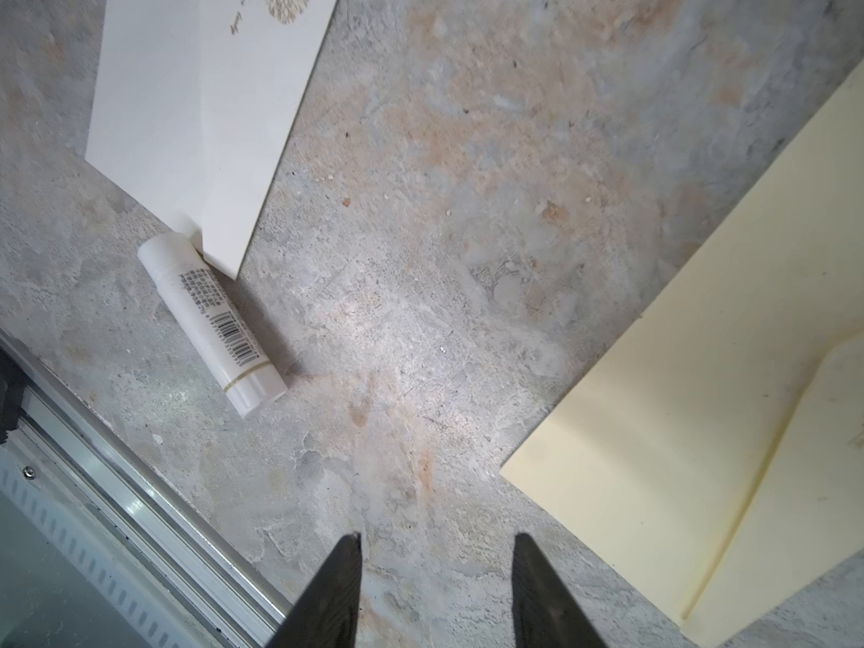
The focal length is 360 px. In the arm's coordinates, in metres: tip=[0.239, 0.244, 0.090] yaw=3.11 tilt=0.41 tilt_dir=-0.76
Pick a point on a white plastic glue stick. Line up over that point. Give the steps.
White plastic glue stick: at (207, 316)
Where the gripper would land: (476, 432)
Error right in the image ≈ -0.125 m
Error up in the image ≈ 0.048 m
Image right, in the arm's axes = (cos(yaw), sin(yaw)) = (cos(3.11), sin(3.11)) = (-1.000, 0.032)
Image up, in the arm's axes = (-sin(yaw), cos(yaw)) = (-0.032, -1.000)
Move = error right × image right + error up × image up = -0.125 × (-1.000, 0.032) + 0.048 × (-0.032, -1.000) = (0.123, -0.052) m
New position = tip + move = (0.239, 0.244) + (0.123, -0.052) = (0.362, 0.192) m
Distance to move = √(0.123² + (-0.052)²) = 0.134 m
Already lined up (within 0.02 m)? 0.134 ≥ 0.02, so no
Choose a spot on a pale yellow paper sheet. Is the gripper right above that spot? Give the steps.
Pale yellow paper sheet: at (837, 246)
Where the gripper would land: (476, 432)
Error right in the image ≈ 0.113 m
Error up in the image ≈ 0.076 m
Image right, in the arm's axes = (cos(yaw), sin(yaw)) = (cos(3.11), sin(3.11)) = (-1.000, 0.032)
Image up, in the arm's axes = (-sin(yaw), cos(yaw)) = (-0.032, -1.000)
Move = error right × image right + error up × image up = 0.113 × (-1.000, 0.032) + 0.076 × (-0.032, -1.000) = (-0.115, -0.072) m
New position = tip + move = (0.239, 0.244) + (-0.115, -0.072) = (0.124, 0.172) m
Distance to move = √((-0.115)² + (-0.072)²) = 0.136 m
Lined up (within 0.02 m)? 0.136 ≥ 0.02, so no
